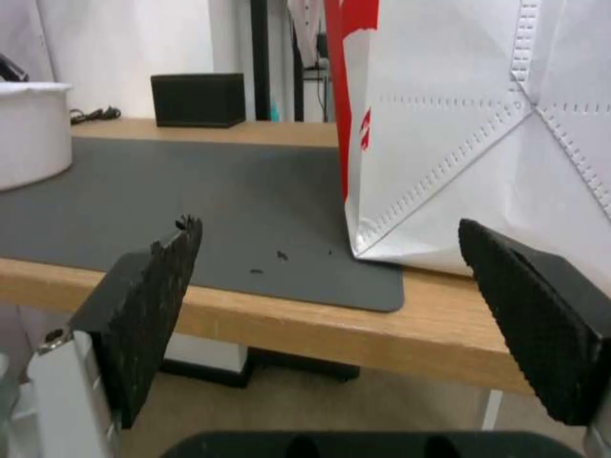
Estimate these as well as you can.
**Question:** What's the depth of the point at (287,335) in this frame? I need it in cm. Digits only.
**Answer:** 22.8

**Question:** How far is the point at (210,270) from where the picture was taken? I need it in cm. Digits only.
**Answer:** 26.5

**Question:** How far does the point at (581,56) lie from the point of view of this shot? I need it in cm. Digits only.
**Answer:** 18.1

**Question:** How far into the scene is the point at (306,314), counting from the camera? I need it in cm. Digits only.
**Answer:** 22.5

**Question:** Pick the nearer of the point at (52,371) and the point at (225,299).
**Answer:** point at (52,371)

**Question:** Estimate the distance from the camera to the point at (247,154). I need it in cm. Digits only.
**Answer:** 55.7

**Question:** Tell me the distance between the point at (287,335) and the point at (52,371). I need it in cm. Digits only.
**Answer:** 17.3

